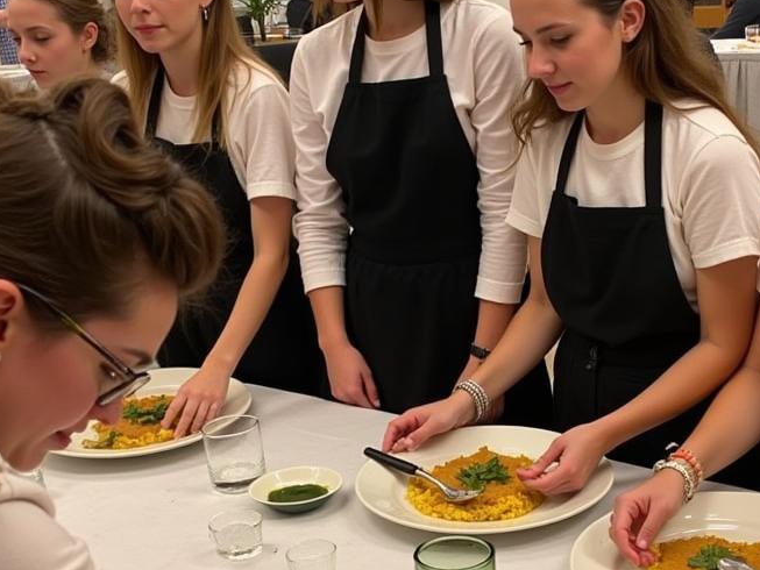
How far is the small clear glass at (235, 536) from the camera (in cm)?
152.1
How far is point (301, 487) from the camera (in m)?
1.710
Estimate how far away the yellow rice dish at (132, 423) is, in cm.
193.9
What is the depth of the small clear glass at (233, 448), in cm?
173.6
